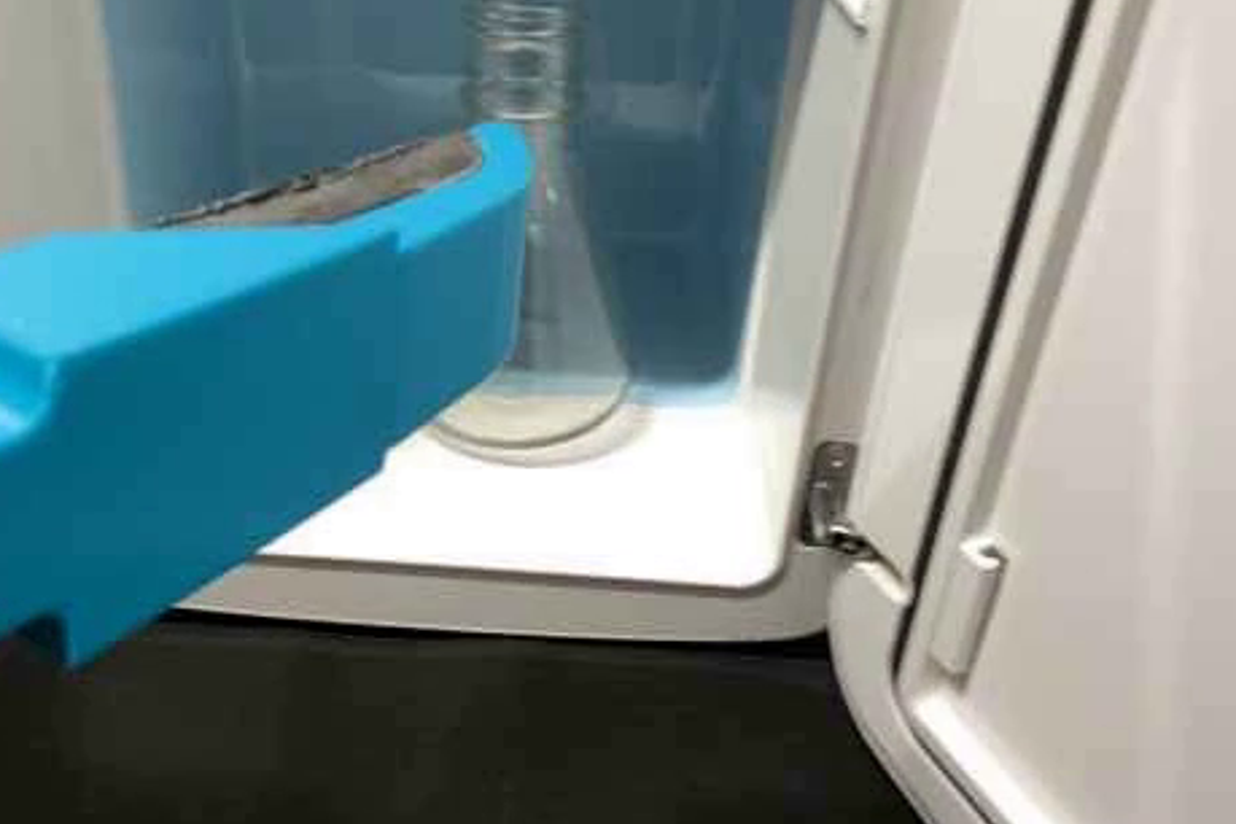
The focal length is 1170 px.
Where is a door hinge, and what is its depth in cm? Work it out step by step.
Location: (828, 526)
Edge pixels: (840, 442), (840, 553)
Apparent size = 553 - 442 = 111 px
Real size ≈ 2.8 cm
Distance from the camera = focal length × real size / apparent size = 1170 × 2.8 / 111 = 29.5 cm
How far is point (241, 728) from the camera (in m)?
0.318
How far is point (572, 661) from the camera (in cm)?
33.7
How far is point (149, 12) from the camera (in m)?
0.376
